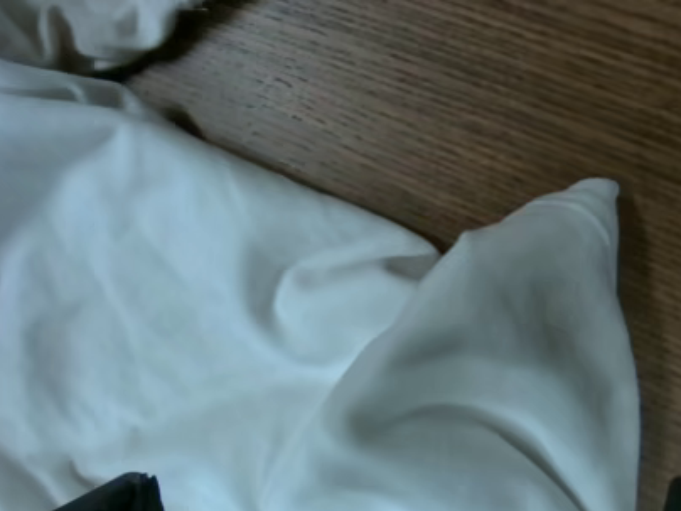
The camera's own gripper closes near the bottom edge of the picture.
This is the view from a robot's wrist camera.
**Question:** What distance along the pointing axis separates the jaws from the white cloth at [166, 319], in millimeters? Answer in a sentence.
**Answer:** Along the tool axis, the white cloth at [166, 319] sits beyond the tool tip by 81 mm.

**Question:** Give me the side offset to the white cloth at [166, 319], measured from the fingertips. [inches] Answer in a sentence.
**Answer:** In the left-right direction, the white cloth at [166, 319] is displaced from the claw by 3.1 in left.

